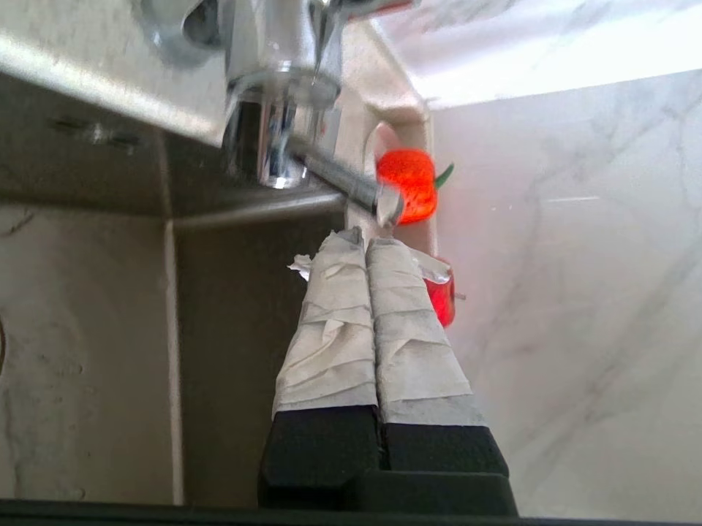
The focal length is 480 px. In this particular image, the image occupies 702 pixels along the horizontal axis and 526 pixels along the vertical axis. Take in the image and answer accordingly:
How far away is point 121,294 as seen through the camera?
0.429 metres

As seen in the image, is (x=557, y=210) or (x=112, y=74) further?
(x=557, y=210)

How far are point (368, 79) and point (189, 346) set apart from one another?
310mm

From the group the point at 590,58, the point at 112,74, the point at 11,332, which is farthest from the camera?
the point at 590,58

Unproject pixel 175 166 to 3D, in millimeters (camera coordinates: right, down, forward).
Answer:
(-110, -60, 291)

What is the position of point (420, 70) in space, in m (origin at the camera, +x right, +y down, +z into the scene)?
(0.060, -0.168, 0.424)

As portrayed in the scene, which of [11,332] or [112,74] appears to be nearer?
[112,74]

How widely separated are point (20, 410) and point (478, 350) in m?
0.444

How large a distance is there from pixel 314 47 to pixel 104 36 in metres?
0.076

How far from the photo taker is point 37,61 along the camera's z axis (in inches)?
5.71

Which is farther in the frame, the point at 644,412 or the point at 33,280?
the point at 644,412

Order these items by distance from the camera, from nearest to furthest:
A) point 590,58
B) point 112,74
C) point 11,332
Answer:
1. point 112,74
2. point 11,332
3. point 590,58

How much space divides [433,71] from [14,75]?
1.166 ft

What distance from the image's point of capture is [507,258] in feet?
1.762

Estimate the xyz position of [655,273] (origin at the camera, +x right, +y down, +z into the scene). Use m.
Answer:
(0.300, 0.011, 0.493)

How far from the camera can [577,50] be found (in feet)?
1.367

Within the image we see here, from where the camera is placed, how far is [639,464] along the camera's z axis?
502mm

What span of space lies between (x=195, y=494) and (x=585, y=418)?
0.413 m

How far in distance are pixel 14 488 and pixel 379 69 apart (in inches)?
16.88

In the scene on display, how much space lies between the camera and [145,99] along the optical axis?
188 mm

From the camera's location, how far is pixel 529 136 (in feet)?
1.708

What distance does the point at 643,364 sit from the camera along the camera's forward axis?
1.641 feet

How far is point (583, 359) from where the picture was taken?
1.696 ft
